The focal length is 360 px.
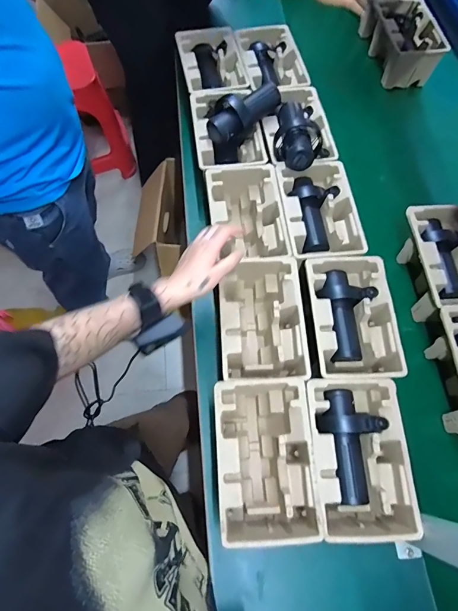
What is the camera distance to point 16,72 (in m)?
0.559

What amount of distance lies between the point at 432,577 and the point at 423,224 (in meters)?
0.673

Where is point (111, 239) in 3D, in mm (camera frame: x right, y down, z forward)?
(-604, -338, 1836)

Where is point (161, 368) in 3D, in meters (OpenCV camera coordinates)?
(-0.270, 0.251, 1.428)

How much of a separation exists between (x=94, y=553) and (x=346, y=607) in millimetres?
552

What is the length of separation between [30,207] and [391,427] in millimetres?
771

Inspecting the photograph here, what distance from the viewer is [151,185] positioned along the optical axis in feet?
4.598

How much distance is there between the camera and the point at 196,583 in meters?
0.350

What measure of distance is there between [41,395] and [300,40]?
51.63 inches

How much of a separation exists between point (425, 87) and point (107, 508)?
4.155 ft

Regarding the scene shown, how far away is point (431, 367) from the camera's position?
2.345ft

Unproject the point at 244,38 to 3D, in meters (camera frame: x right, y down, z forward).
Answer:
(0.039, -0.691, 0.922)

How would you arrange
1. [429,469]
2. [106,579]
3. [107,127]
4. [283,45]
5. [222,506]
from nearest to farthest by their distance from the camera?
1. [106,579]
2. [222,506]
3. [429,469]
4. [283,45]
5. [107,127]

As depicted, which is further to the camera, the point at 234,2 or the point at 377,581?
the point at 234,2

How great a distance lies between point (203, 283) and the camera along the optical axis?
521mm

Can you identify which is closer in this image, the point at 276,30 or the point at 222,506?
the point at 222,506

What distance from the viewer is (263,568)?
57.1 centimetres

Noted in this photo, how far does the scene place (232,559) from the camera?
564mm

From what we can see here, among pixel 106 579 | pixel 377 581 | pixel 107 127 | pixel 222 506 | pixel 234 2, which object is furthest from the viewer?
pixel 107 127

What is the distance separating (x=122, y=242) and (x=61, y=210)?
3.679 ft

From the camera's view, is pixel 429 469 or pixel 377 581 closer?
pixel 377 581

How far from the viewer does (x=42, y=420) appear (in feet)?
3.123

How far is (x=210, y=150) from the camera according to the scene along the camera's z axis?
2.498ft
